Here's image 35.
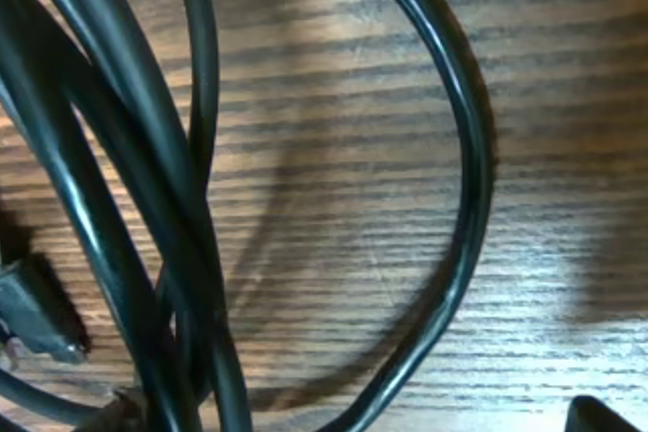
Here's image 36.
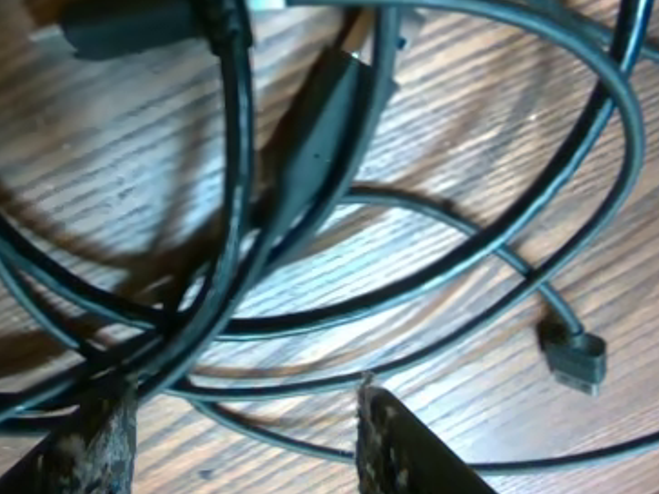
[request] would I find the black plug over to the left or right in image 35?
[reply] left
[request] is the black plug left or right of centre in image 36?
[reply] right
